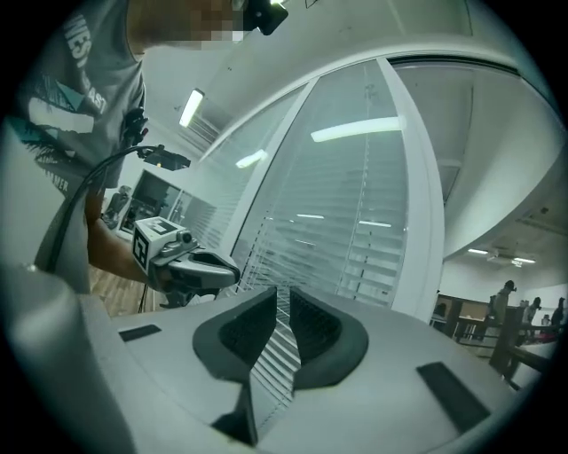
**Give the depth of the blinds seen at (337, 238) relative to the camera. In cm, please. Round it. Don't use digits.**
Twenty-five centimetres

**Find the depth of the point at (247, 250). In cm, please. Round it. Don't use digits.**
Thirty-eight centimetres

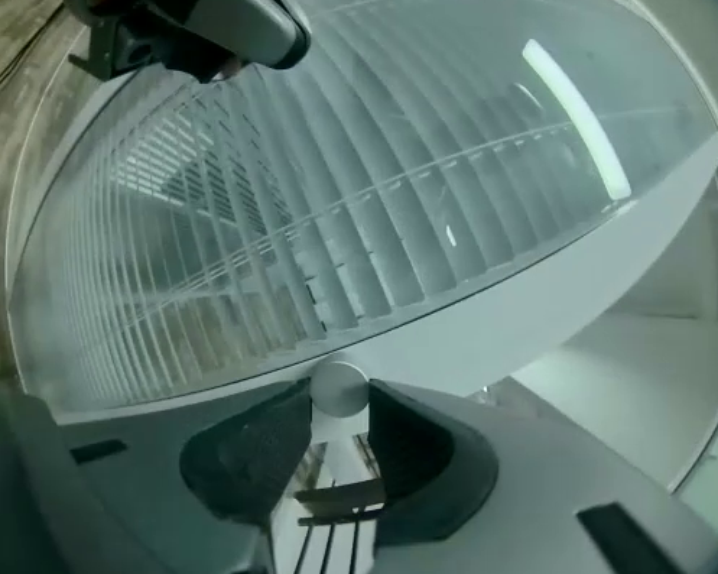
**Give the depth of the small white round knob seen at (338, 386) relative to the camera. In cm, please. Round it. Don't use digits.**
Eleven centimetres

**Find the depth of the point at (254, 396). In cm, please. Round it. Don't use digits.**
Eight centimetres

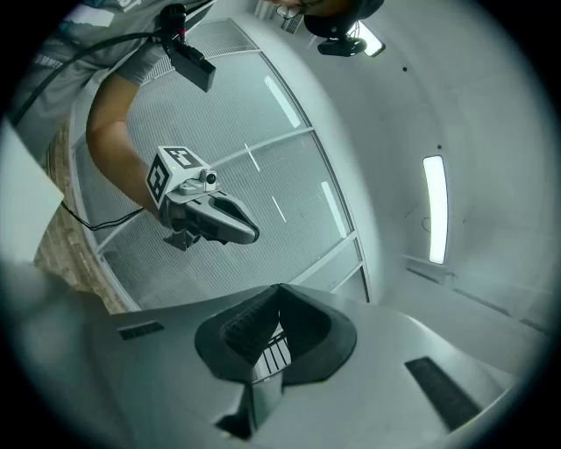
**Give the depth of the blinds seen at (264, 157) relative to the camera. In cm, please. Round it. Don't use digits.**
One hundred two centimetres

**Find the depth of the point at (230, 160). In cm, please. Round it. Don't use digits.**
Ninety-three centimetres

